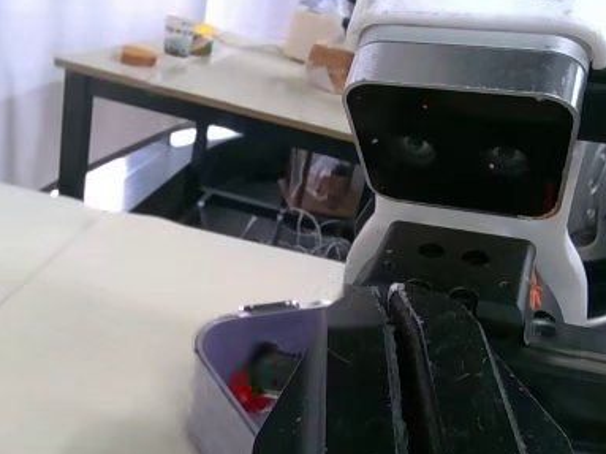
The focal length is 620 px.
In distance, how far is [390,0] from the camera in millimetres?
117

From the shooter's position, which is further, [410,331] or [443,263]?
[443,263]

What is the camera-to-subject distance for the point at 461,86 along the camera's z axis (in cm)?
10.7

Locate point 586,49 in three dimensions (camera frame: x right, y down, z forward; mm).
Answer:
(50, -31, 109)

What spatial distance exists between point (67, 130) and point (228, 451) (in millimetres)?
1128

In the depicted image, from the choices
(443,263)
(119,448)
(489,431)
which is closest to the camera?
(489,431)

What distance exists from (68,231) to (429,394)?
61.3 centimetres

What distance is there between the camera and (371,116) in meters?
0.122

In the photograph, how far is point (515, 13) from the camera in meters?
0.109

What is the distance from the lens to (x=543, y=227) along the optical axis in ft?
0.476

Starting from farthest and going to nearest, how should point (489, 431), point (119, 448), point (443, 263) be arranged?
1. point (119, 448)
2. point (443, 263)
3. point (489, 431)

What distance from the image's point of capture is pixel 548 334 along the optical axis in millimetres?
131

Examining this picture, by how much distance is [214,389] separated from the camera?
13.67 inches

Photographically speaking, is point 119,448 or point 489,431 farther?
point 119,448

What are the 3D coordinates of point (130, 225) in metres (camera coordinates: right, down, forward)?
(-0.183, -0.001, 0.674)

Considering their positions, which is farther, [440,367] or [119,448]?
[119,448]

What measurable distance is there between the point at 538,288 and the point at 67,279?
1.572 ft

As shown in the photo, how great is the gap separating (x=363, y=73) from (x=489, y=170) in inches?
1.34

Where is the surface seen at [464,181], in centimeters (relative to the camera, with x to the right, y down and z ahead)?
(3.5, -1.0, 13.3)

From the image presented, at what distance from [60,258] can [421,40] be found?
20.72 inches

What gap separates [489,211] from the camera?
14.0 cm

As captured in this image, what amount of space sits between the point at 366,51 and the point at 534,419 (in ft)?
0.250

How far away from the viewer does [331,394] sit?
0.064 metres
